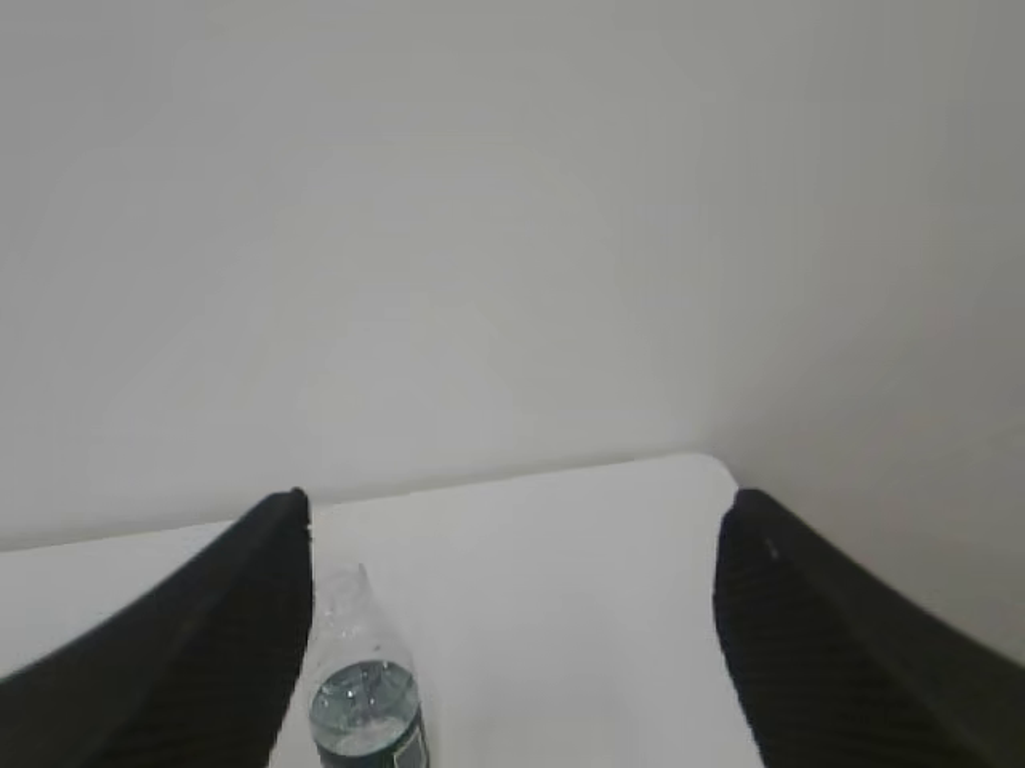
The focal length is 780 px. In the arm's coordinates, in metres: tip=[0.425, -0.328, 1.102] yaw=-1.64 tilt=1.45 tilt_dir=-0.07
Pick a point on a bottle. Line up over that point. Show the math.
Bottle: pixel (362, 696)
Where the gripper would land: below the picture
Offset right in the picture ≈ -0.077 m
Offset up in the picture ≈ 0.158 m
Picture right, in the arm's axes = (cos(yaw), sin(yaw)) = (cos(-1.64), sin(-1.64)) = (-0.069, -0.998)
Picture up, in the arm's axes = (-sin(yaw), cos(yaw)) = (0.998, -0.069)
Move = offset right × picture right + offset up × picture up = -0.077 × (-0.069, -0.998) + 0.158 × (0.998, -0.069) = (0.163, 0.066) m
New position = tip + move = (0.425, -0.328) + (0.163, 0.066) = (0.588, -0.262) m
Length of the move = √(0.163² + 0.066²) = 0.176 m
Lined up before moving (within 0.02 m)? 0.176 ≥ 0.02, so no
